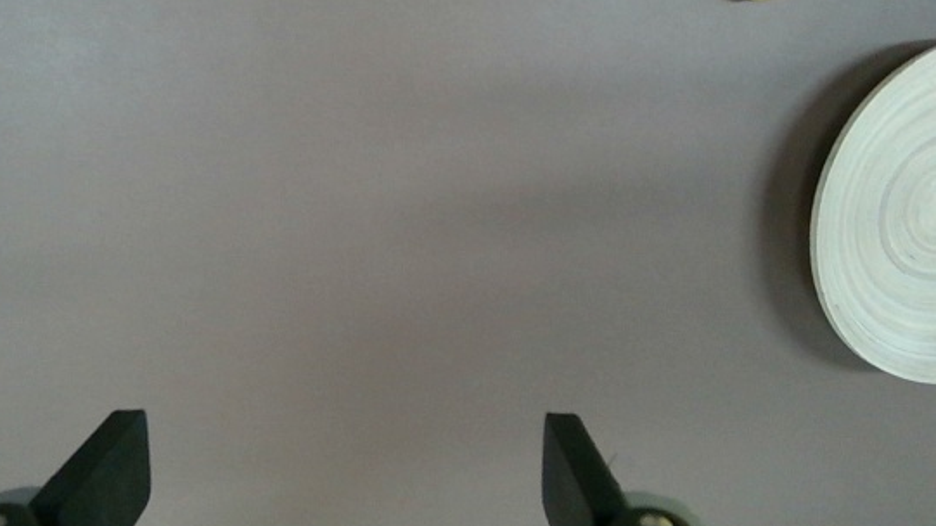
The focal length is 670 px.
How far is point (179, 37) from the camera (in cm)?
48.8
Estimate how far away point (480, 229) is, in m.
0.55
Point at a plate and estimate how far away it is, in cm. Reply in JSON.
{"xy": [872, 243], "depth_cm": 57.3}
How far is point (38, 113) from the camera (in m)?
0.49
